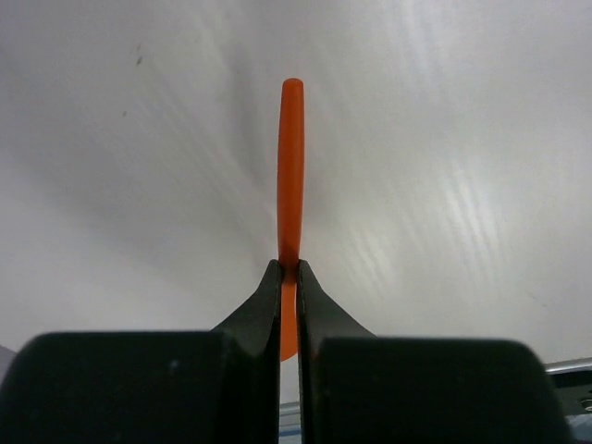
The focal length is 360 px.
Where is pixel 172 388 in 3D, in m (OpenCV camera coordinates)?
(-0.011, 0.014, 0.031)

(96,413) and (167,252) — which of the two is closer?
(96,413)

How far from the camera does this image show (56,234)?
160mm

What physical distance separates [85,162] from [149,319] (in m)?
0.115

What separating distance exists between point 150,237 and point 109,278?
4.4 cm

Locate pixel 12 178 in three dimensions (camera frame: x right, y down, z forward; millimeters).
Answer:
(-108, -18, 137)

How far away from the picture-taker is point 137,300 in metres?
0.199

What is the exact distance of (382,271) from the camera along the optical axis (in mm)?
181

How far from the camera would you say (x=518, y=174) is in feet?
0.446

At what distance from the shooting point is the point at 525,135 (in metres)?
0.124

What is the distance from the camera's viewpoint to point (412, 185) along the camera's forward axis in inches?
5.51

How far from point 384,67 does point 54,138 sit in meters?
0.113

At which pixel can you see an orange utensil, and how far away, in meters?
[290,166], 0.112 meters

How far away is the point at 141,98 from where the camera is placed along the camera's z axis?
114 mm

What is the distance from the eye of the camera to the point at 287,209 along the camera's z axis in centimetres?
11.9

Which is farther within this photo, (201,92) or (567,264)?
(567,264)
